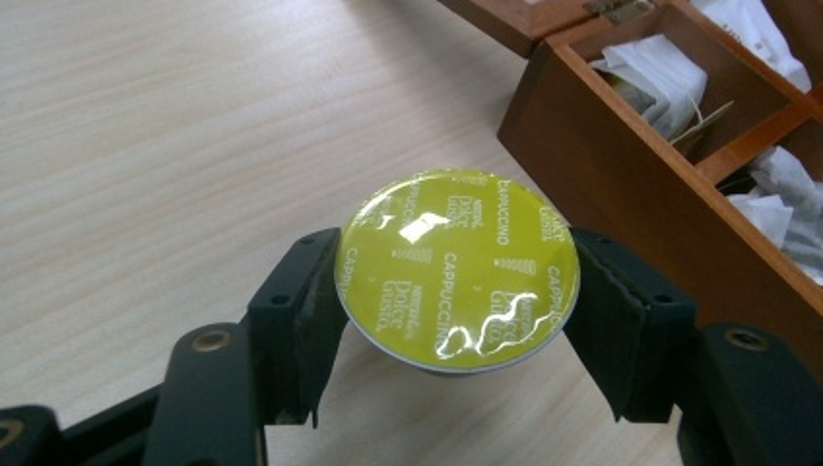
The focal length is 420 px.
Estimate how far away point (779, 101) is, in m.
0.142
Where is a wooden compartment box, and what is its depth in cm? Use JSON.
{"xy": [633, 189], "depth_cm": 13.4}
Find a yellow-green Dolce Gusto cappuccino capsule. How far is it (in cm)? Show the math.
Position in the image: (459, 268)
Opposite edges: (336, 271), (579, 271)
Apparent size = 579 - 336 = 243 px
Actual size ~ 5.0 cm
Distance from the camera = focal length * actual size / apparent size = 420 * 5.0 / 243 = 8.6 cm
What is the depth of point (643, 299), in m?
0.071
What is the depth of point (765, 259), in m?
0.109
